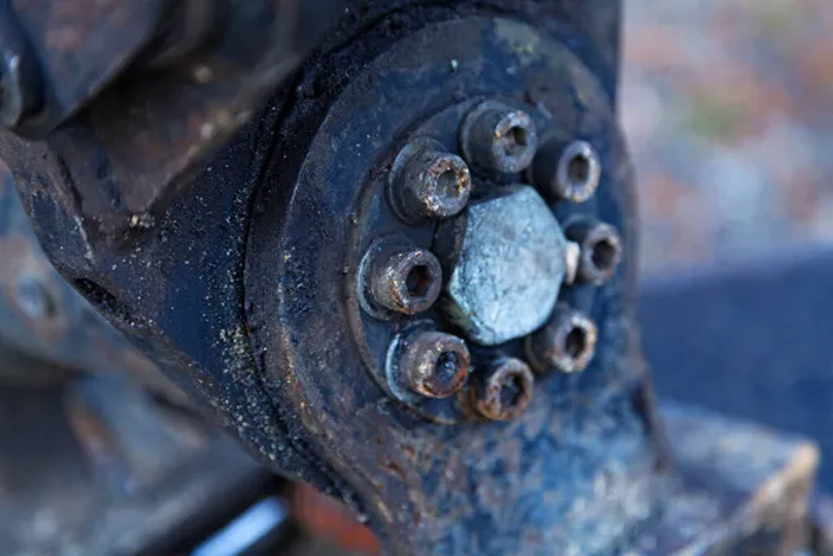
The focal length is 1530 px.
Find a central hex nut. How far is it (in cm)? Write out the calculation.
Pixel: (503, 266)
Opposite edges: (486, 345), (519, 185)
Apparent size = sqrt((519 - 486)^2 + (345 - 185)^2) = 163 px
Real size ≈ 5.0 cm
Depth = focal length * real size / apparent size = 1530 * 5.0 / 163 = 46.9 cm
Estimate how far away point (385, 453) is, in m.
0.468
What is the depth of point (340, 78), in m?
0.439
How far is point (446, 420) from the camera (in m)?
0.479
